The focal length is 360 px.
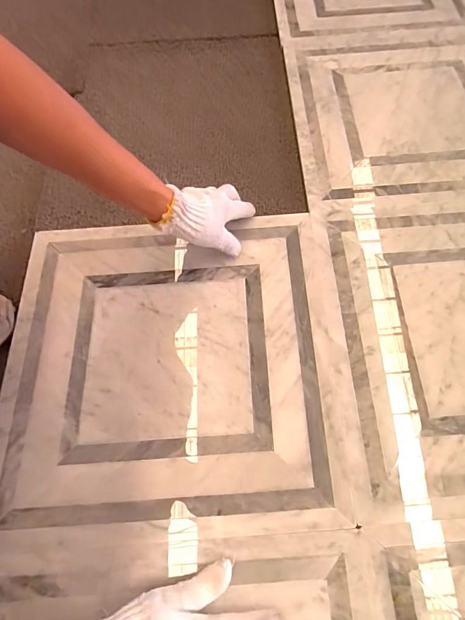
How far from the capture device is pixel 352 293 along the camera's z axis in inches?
18.21

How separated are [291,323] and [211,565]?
274 mm

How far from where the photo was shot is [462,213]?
0.498 meters

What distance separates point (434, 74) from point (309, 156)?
1.005 feet

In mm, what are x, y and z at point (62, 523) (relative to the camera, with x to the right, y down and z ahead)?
(-176, 225, 393)

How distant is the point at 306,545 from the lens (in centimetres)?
35.8

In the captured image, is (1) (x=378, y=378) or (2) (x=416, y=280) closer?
(1) (x=378, y=378)

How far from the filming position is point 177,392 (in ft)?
1.426

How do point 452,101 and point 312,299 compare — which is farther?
point 452,101

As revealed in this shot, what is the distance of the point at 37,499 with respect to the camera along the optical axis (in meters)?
0.403

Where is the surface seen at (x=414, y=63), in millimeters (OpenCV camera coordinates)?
(338, -451, 643)

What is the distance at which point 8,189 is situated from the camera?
24.08 inches

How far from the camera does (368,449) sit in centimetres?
38.6

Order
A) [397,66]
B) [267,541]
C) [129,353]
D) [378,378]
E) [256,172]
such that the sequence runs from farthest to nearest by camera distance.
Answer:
[397,66] > [256,172] > [129,353] > [378,378] > [267,541]

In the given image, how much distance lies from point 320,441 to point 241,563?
5.66 inches

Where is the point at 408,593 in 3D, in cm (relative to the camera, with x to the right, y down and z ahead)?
(17.2, 27.4, 33.1)

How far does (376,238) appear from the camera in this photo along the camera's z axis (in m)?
0.493

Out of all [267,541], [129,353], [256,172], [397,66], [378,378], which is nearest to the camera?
[267,541]

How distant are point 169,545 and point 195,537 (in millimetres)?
27

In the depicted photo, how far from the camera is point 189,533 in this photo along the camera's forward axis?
0.373 meters

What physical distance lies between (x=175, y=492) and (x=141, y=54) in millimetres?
797

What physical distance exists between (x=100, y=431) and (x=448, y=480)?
388 mm

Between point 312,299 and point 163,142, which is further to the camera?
point 163,142
